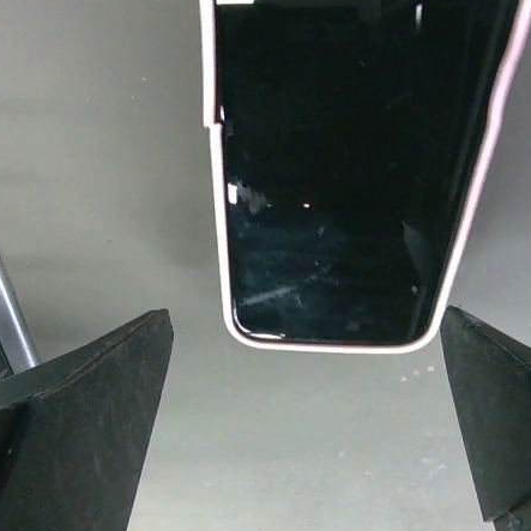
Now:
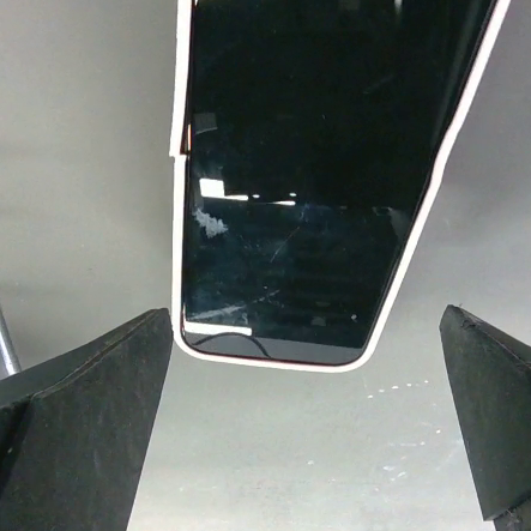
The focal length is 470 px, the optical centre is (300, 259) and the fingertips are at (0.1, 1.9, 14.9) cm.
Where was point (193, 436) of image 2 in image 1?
[217, 427]
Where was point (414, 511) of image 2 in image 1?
[455, 508]
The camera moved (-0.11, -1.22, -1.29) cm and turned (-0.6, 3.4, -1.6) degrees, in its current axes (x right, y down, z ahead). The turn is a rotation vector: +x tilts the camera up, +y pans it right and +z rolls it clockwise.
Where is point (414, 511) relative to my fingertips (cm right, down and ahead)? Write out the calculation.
Match in image 1: (455, 508)
Lens distortion: small, but there's too little parallax to triangulate reliably
Depth ≈ 28.8 cm
Right of the camera ≈ 7.0 cm
Down from the camera ≈ 15.6 cm
Offset = (right, down, depth) - fingertips = (7.0, 15.6, 28.8) - (0.1, 1.9, 14.9) = (6.9, 13.7, 13.9) cm
Between the fingers? no
